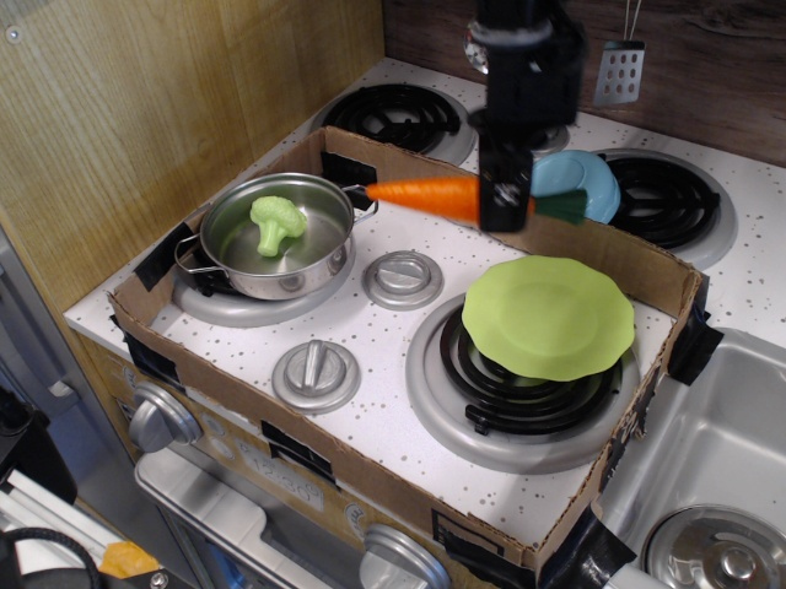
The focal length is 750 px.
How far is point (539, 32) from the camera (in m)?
0.36
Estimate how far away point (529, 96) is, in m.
0.38
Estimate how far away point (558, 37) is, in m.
0.36
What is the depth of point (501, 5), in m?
0.36
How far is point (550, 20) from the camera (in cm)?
38.0
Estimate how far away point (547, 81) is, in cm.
37.5
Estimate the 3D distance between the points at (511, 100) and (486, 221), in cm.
6.8
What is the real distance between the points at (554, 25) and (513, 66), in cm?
3.1
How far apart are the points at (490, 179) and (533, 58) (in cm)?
6.4
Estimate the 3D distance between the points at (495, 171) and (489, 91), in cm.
4.0
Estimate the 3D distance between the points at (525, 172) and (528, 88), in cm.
4.2
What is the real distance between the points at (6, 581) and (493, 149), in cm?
33.3
